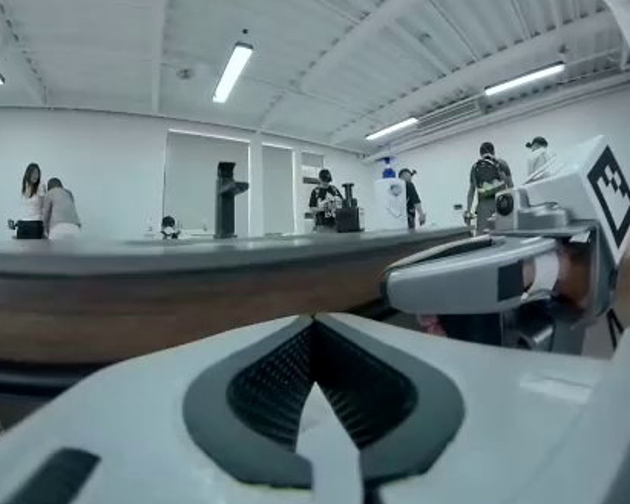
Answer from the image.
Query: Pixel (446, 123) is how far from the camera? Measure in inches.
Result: ~143.1 inches.
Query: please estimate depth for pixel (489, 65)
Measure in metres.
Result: ~2.059 metres.
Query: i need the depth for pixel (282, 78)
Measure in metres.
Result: ~2.634 metres.
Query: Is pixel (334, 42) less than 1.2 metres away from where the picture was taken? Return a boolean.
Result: False
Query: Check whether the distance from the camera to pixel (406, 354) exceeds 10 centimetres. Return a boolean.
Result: False
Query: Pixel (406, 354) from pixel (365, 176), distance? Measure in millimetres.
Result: ~5784 millimetres.
